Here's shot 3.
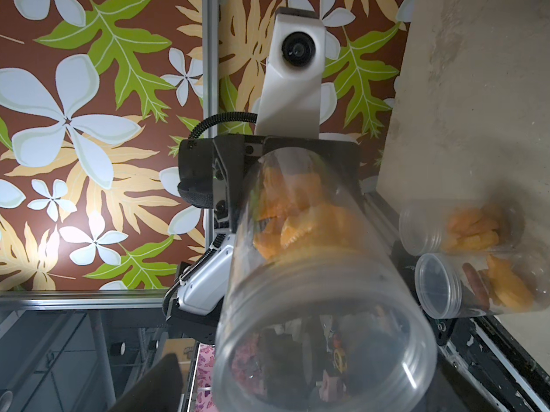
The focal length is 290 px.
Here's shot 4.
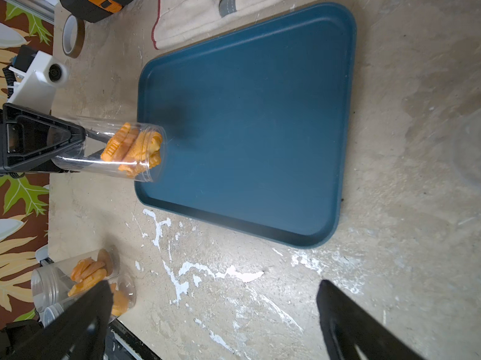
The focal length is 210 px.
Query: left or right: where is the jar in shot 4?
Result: left
